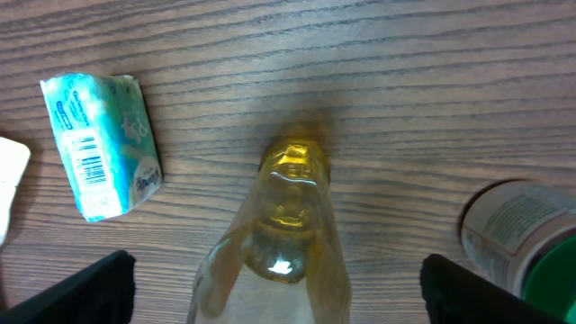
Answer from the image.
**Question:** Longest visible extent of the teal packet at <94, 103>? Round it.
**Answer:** about 7 centimetres

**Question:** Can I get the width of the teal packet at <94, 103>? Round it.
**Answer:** about 5 centimetres

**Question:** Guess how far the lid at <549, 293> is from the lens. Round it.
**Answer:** about 12 centimetres

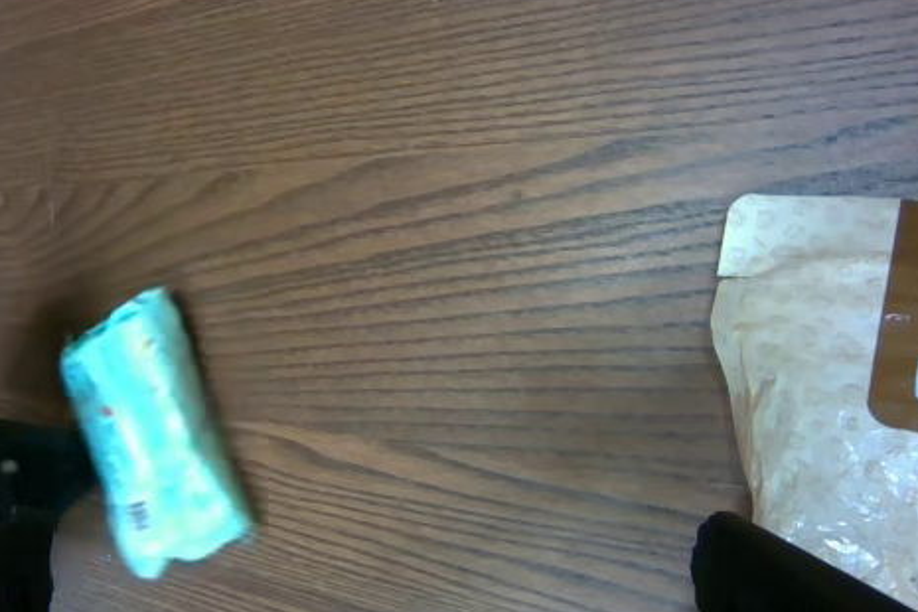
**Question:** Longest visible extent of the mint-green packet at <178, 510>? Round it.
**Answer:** about 12 centimetres

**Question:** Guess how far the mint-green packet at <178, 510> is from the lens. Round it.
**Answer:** about 30 centimetres

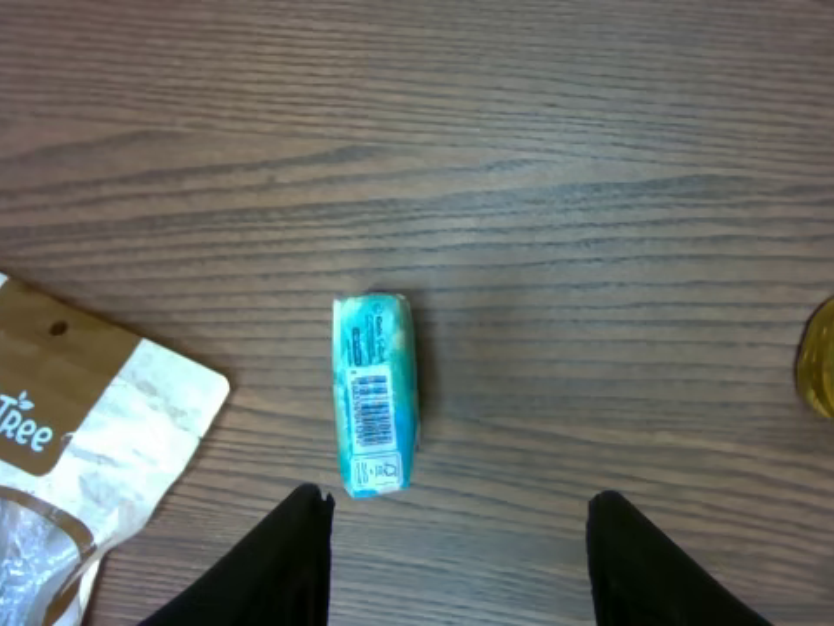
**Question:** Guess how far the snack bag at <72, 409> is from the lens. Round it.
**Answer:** about 23 centimetres

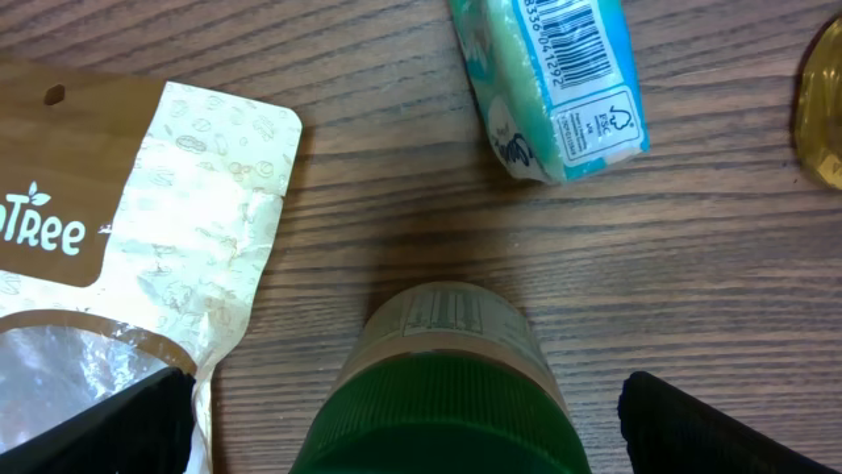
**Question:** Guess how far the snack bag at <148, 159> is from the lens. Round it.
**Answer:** about 13 centimetres

